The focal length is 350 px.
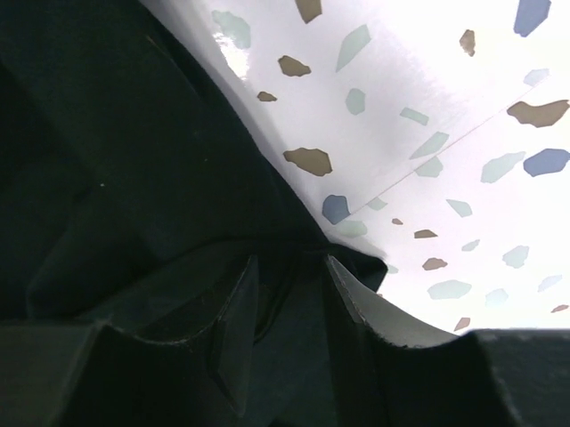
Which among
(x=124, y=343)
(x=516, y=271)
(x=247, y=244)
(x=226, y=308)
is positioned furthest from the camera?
(x=516, y=271)

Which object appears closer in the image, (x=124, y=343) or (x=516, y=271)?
(x=124, y=343)

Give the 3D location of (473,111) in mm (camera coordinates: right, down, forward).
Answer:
(62, -37, 120)

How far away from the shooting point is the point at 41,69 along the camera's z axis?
0.10 m

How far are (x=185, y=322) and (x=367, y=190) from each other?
9.3 centimetres

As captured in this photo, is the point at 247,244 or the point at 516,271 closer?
the point at 247,244

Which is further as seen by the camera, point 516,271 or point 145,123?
point 516,271

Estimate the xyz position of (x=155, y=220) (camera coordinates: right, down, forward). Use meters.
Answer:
(-0.051, 0.000, 0.131)

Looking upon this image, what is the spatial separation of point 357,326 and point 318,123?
0.08 m

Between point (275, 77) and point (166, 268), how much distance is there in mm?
86

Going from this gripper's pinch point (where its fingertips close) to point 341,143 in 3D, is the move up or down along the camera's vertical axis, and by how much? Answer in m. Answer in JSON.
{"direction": "up", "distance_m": 0.046}

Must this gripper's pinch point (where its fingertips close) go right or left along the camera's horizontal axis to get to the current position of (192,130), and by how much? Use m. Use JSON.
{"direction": "left", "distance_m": 0.032}

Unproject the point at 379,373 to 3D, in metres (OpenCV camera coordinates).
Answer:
(0.014, 0.024, 0.055)

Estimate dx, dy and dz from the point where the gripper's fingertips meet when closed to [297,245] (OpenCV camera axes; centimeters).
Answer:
(0.4, -0.6, 0.5)

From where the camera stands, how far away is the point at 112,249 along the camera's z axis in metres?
0.14

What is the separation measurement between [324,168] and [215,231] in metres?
0.05

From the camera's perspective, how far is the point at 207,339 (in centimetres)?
6.4

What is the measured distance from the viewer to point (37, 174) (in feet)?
0.43

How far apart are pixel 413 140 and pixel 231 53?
0.07 metres

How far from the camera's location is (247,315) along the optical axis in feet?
0.36

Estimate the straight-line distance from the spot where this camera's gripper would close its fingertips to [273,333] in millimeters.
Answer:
45

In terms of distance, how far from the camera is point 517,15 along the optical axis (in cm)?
10.1

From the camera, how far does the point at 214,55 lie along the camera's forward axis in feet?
0.37

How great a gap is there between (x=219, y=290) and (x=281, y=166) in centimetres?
5.8

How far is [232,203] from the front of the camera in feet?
0.44

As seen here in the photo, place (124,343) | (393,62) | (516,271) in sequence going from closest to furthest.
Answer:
(124,343), (393,62), (516,271)

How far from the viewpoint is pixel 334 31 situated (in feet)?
0.35
